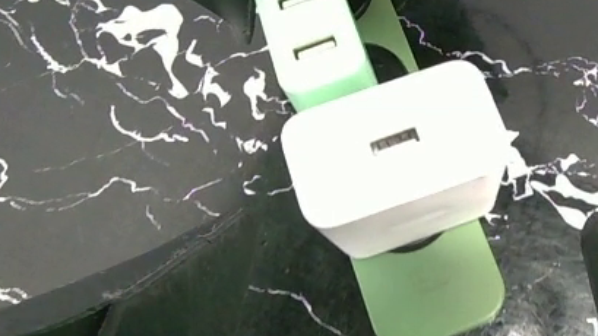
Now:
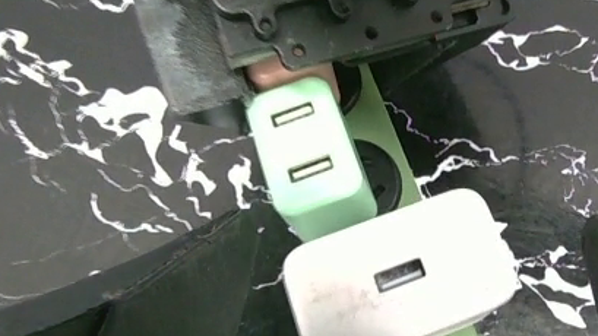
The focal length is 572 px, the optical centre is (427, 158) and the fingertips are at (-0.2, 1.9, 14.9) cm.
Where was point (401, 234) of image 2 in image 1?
[397, 102]
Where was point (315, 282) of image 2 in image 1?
[311, 147]
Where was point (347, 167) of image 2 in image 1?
[350, 46]
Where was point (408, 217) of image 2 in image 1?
[404, 86]
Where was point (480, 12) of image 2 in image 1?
out of view
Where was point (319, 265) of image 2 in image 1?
[316, 131]
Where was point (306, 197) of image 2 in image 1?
[309, 77]
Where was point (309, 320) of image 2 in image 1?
[304, 181]
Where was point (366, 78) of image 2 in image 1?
out of view
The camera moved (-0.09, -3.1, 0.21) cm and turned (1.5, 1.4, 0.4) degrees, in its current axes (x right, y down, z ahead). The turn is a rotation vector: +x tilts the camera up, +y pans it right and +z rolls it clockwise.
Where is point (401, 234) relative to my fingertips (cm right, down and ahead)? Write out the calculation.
Match in image 1: (397, 102)
Lens distortion: small
With the camera's turn undone = (397, 102) rotated by (-1.5, -1.4, -0.4) degrees = (383, 117)
Parallax in y = 117 - 234 = -117 px
Pixels from centre = 117 - 158 = -41 px
Depth = (focal length * move down - pixels from centre * move ahead) / parallax = (572 * (-3.1) - (-41) * 0.21) / (-117) = (-1773.2 - (-8.61)) / (-117) = -1764.59 / (-117) = 15.1 cm
Right of the camera = (x - centre x) * depth / focal length = (401 - 427) * 15.1 / 572 = -0.7 cm
Down from the camera = (y - centre y) * depth / focal length = (234 - 158) * 15.1 / 572 = 2.0 cm
Offset = (right, down, depth) - fingertips = (-0.7, 2.0, 15.1) - (-0.2, 1.9, 14.9) = (-0.5, 0.1, 0.2) cm
Would the fingertips close on that exact spot? yes
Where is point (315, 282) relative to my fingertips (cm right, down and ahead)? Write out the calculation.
Match in image 1: (311, 147)
Lens distortion: small
With the camera's turn undone = (311, 147) rotated by (-1.5, -1.4, -0.4) degrees = (296, 163)
Parallax in y = 163 - 282 = -119 px
Pixels from centre = 163 - 158 = 5 px
Depth = (focal length * move down - pixels from centre * move ahead) / parallax = (572 * (-3.1) - 5 * 0.21) / (-119) = (-1773.2 - 1.05) / (-119) = -1774.25 / (-119) = 14.9 cm
Right of the camera = (x - centre x) * depth / focal length = (315 - 427) * 14.9 / 572 = -2.9 cm
Down from the camera = (y - centre y) * depth / focal length = (282 - 158) * 14.9 / 572 = 3.2 cm
Offset = (right, down, depth) - fingertips = (-2.9, 3.2, 14.9) - (-0.2, 1.9, 14.9) = (-2.7, 1.3, 0.0) cm
Would the fingertips close on that exact spot? maybe
